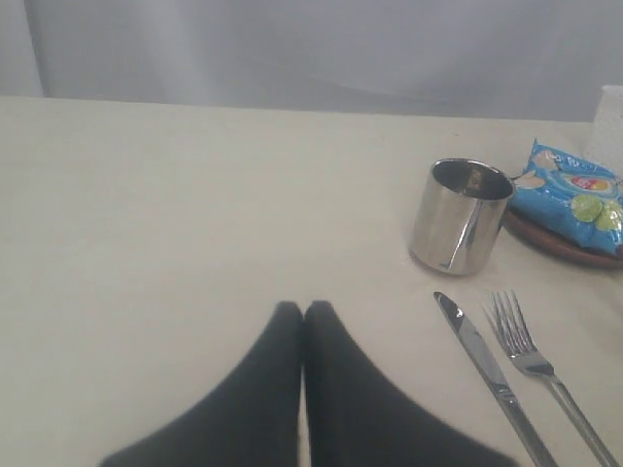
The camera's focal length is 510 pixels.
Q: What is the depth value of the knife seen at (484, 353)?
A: 353 millimetres
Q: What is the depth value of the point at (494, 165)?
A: 607 millimetres
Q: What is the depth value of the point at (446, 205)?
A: 404 millimetres
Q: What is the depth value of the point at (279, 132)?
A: 611 millimetres
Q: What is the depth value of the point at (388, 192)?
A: 521 millimetres
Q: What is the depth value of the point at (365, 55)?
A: 895 millimetres
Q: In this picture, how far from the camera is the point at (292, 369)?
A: 85 millimetres
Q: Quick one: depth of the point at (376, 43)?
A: 887 millimetres
